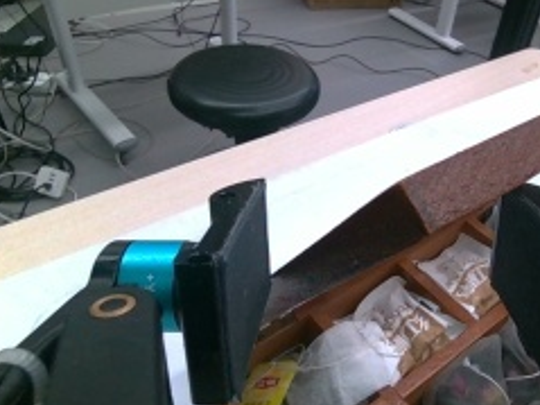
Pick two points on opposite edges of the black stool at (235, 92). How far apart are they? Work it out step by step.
Actual span ≈ 30.4 cm
Edge pixels: (168, 92), (319, 92)
Span in the image = 319 − 168 = 151 px
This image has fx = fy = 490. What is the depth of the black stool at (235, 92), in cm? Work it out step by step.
Distance = focal length × actual span / span in the image = 490 × 30.4 / 151 = 98.6 cm
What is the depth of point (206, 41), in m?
2.193
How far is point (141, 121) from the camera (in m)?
1.688
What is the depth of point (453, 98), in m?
0.578
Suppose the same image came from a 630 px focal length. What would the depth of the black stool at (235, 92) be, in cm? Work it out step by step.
Distance = focal length × actual span / span in the image = 630 × 30.4 / 151 = 126.8 cm
